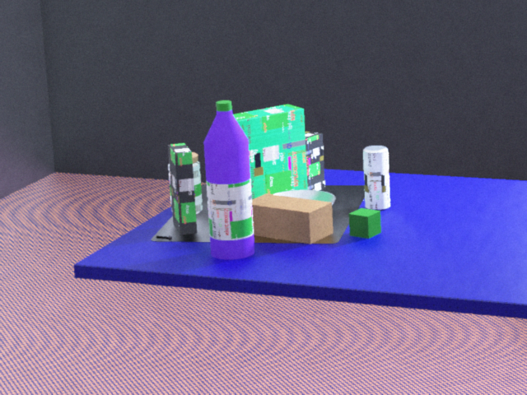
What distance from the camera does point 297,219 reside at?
12.046ft

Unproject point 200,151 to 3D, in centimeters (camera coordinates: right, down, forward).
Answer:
(-26.9, -19.9, 773.1)

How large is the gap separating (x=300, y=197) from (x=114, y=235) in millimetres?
3197

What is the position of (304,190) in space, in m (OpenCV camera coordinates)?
(0.089, -0.015, 3.943)

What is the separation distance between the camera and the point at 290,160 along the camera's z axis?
3935 mm

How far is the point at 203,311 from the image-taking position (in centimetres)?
613.6

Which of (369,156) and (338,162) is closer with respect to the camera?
(369,156)

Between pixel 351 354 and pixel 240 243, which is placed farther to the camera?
pixel 351 354

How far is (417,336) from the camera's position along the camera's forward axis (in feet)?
18.981

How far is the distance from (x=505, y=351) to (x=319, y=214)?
208.4cm

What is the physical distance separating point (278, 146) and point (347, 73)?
347.4cm

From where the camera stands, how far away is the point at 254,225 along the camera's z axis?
3.741 m

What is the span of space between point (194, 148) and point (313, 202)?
404.6 cm

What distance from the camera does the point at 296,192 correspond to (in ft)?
12.940

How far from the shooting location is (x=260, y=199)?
3.765 m

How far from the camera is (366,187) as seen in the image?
3.875 metres

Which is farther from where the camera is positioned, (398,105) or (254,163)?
(398,105)
